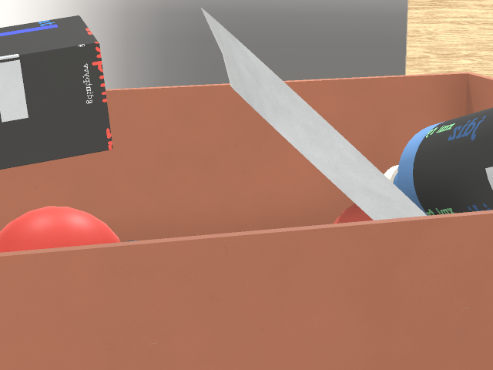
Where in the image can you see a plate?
(310, 132)

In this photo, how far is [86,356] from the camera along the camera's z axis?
2.066 ft

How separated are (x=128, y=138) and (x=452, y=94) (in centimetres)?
24.8

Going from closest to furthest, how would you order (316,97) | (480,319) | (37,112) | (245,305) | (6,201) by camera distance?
1. (245,305)
2. (480,319)
3. (37,112)
4. (6,201)
5. (316,97)

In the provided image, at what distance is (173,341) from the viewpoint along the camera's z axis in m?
0.643

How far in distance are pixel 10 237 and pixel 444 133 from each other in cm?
23.5

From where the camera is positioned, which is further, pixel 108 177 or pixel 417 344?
pixel 108 177

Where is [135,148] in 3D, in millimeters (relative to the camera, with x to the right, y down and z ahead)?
(-75, -25, 1042)

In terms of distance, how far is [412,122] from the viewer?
1.120m

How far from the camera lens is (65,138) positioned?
0.902m

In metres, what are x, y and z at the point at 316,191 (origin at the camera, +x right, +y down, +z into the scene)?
(0.049, 0.005, 1.101)

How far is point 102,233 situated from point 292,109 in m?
0.115

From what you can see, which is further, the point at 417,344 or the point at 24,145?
the point at 24,145

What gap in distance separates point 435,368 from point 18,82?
31.7 cm

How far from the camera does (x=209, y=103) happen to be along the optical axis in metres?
1.056

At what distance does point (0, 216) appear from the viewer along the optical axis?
1.015 meters

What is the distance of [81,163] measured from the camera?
40.53 inches

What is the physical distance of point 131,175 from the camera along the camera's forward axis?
1045 millimetres
